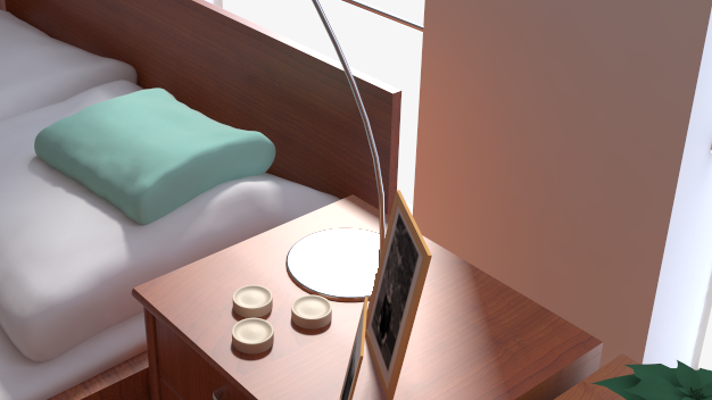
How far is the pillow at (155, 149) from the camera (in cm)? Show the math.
Opposite edges: (36, 138), (274, 158)
Actual size ≈ 38.8 cm
Apparent size = √((274 - 36)² + (158 - 138)²) = 239 px
Focal length ≈ 1010 px
Depth = focal length × actual size / apparent size = 1010 × 38.8 / 239 = 164.0 cm
